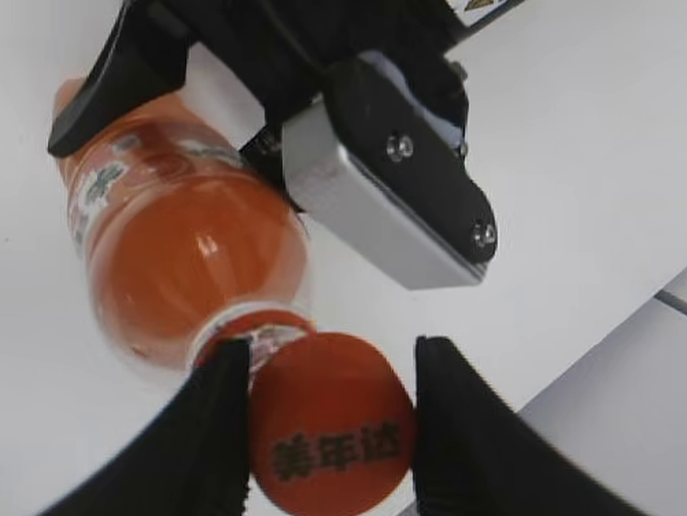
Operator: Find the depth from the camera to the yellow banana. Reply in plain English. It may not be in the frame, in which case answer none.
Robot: none
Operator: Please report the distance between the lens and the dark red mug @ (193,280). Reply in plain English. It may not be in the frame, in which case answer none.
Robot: none
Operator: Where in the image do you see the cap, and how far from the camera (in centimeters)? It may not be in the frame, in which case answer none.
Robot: (332,424), 11 centimeters
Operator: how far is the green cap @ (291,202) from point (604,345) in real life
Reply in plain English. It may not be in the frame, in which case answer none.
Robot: none
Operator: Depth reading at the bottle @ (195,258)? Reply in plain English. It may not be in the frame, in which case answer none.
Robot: From where the picture was taken, the bottle @ (195,258) is about 16 centimeters away.
